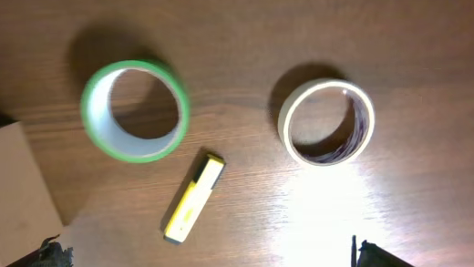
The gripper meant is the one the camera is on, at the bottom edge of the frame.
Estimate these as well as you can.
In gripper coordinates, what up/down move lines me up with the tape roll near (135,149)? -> 4.5 centimetres down
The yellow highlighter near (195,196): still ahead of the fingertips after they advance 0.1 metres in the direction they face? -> Yes
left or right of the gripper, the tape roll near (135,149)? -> Left
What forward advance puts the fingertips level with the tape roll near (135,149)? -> Roughly 18.1 centimetres
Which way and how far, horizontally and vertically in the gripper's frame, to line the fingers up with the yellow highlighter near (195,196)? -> 2.0 centimetres left and 10.9 centimetres down
